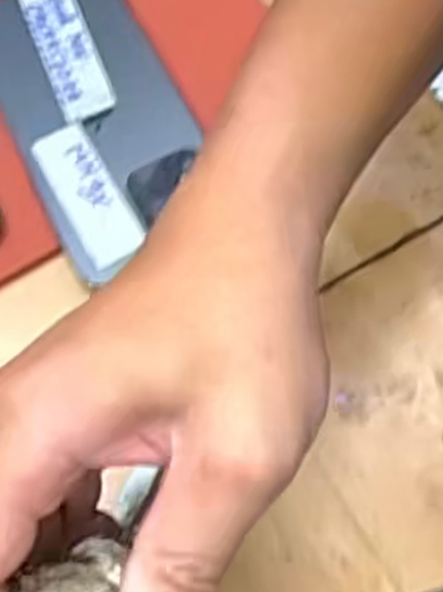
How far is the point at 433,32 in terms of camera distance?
0.276 m

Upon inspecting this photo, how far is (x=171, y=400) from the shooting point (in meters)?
0.232

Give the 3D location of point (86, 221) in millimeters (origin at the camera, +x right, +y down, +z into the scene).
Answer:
(-58, -32, 406)

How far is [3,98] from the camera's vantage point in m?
0.424

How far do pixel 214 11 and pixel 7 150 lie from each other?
0.409 ft

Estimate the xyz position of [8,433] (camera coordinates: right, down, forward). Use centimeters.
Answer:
(-5.0, 3.2, 22.3)

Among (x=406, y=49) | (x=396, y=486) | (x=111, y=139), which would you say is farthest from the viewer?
(x=111, y=139)

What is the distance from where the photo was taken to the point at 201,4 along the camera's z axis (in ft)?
1.499

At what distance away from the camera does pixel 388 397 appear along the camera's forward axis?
39.0cm

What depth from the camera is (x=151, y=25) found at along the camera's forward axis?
1.473 ft

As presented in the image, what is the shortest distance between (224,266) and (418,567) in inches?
7.04

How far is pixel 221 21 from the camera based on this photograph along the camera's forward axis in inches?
17.83

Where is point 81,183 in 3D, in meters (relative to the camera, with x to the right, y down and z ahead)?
(-0.061, -0.049, 0.410)

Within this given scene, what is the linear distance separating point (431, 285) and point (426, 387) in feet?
0.145

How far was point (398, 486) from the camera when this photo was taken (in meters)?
0.377

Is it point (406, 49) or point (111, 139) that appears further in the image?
point (111, 139)

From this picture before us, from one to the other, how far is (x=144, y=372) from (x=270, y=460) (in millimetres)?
36

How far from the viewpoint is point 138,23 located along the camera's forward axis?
1.467 feet

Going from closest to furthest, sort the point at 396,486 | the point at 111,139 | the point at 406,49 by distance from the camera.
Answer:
the point at 406,49
the point at 396,486
the point at 111,139

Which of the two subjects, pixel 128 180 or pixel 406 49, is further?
pixel 128 180

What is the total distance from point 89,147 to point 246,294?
0.198 meters

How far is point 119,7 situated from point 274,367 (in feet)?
0.887

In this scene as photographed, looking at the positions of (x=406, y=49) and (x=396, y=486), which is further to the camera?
(x=396, y=486)
